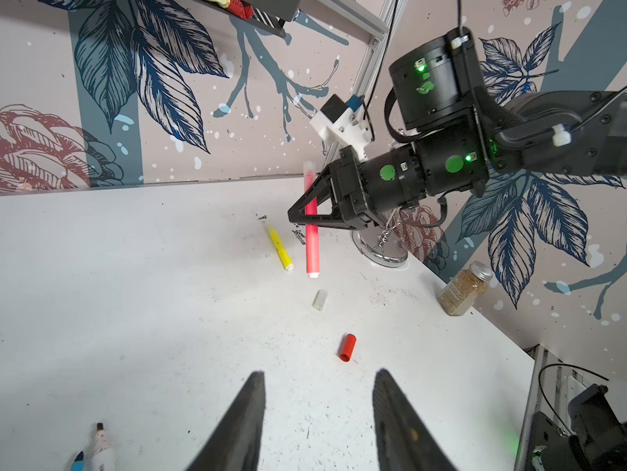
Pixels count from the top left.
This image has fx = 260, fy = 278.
Give me the depth of point <40, 113>. A rough figure will do. -> about 410 mm
How far does the camera sit from point <71, 24>? A rough figure will do. -> about 379 mm
What is the depth value of point <140, 237>? A rough figure will do. -> about 431 mm
Work out how far point <290, 108> is from the camera's viewpoint. A rough figure will do. -> about 703 mm
Tell me how far into the scene point <47, 160> sits, measured from the camera. A rough figure will do. -> about 445 mm
